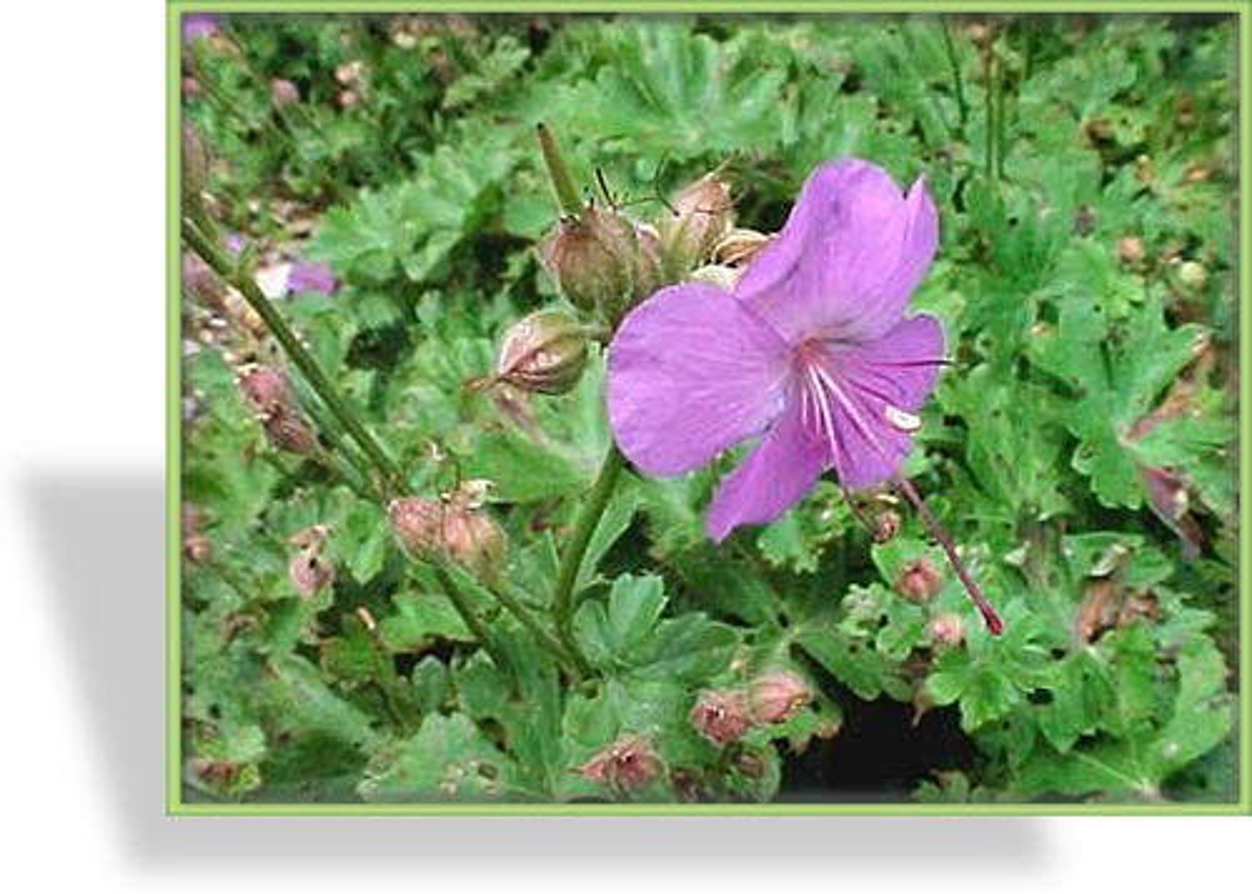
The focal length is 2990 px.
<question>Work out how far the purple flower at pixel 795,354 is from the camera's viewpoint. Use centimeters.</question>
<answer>24.8</answer>
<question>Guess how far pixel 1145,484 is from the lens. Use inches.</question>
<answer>12.8</answer>
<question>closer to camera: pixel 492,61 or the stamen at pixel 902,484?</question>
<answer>stamen at pixel 902,484</answer>
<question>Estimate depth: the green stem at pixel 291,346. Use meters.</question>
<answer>0.277</answer>
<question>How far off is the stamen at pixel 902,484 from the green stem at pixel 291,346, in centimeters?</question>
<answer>6.2</answer>
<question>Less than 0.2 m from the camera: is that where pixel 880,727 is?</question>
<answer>No</answer>
